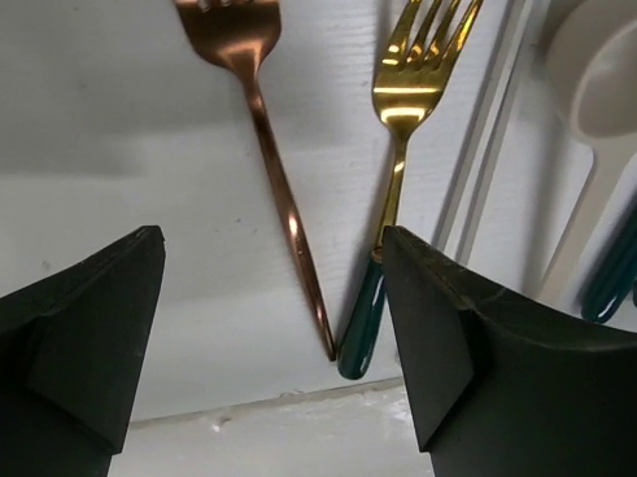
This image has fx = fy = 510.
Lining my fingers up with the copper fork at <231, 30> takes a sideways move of 0.010 meters to the left.
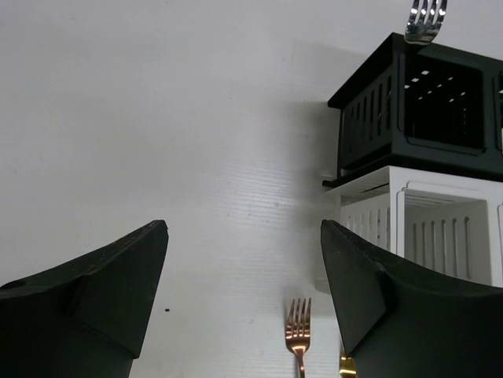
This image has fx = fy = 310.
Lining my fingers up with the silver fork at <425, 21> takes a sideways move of 0.136 meters to the right.
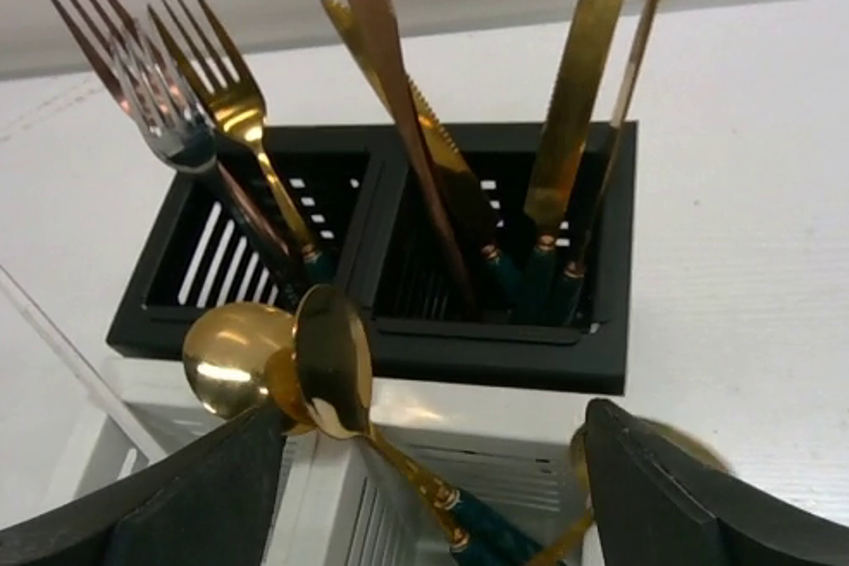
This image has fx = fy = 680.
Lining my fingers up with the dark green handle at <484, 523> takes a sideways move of 0.015 meters to the right.
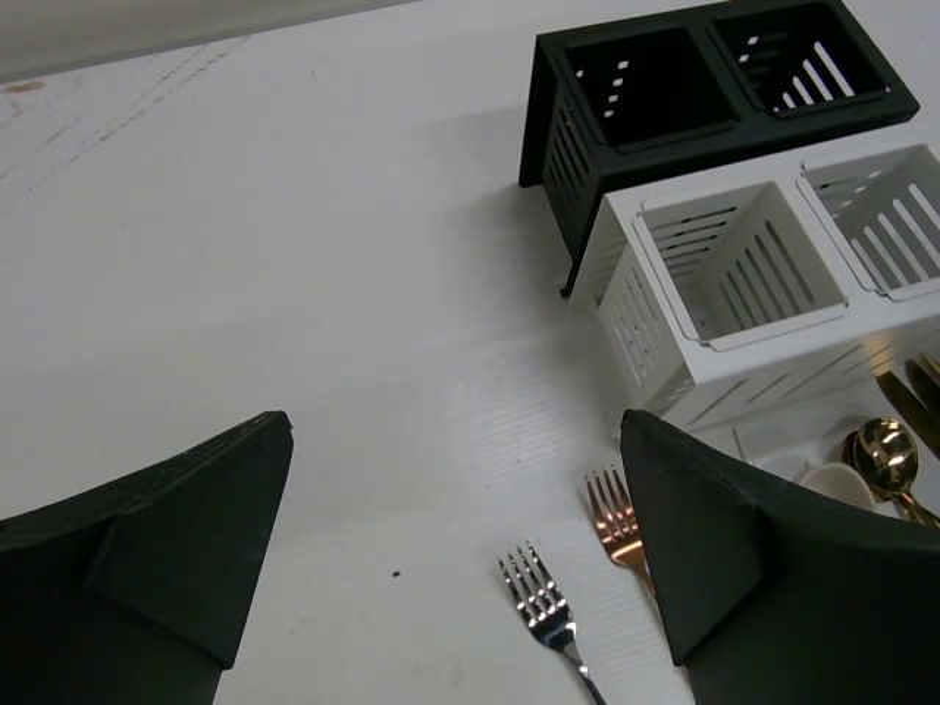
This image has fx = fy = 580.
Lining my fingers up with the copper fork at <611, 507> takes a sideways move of 0.090 meters to the right.
